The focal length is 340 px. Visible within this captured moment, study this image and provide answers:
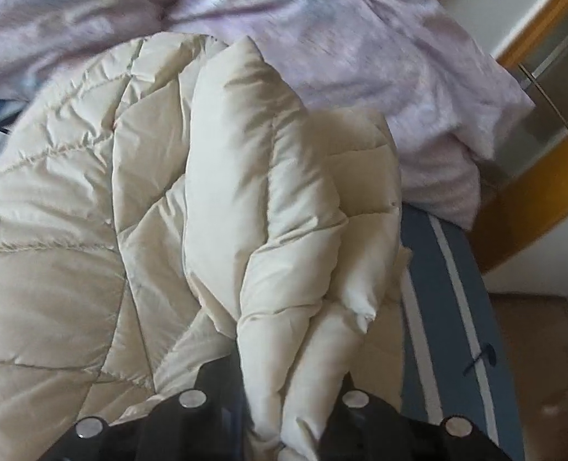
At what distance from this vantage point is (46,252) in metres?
0.136

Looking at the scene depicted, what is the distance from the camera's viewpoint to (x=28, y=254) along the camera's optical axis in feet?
0.433

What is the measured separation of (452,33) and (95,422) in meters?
0.514

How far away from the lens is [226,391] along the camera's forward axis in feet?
0.267

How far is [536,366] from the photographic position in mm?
1721

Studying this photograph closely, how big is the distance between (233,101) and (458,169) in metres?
0.480

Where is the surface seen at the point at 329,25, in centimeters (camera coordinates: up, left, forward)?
(22.0, -4.9, 31.4)

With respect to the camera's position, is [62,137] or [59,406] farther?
[62,137]

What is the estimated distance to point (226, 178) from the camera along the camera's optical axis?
101 millimetres

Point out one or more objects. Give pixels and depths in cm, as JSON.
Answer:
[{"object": "puffer jacket", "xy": [144, 245], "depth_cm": 15.0}]

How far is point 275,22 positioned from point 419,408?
1.476ft

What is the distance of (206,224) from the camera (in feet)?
0.353

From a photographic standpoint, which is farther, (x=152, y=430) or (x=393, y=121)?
(x=393, y=121)

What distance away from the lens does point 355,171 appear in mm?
116

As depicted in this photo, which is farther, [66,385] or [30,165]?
[30,165]

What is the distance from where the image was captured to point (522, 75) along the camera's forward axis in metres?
0.840

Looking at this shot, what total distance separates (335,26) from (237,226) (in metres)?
0.316

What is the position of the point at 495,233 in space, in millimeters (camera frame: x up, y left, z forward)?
(1, -956, 1329)
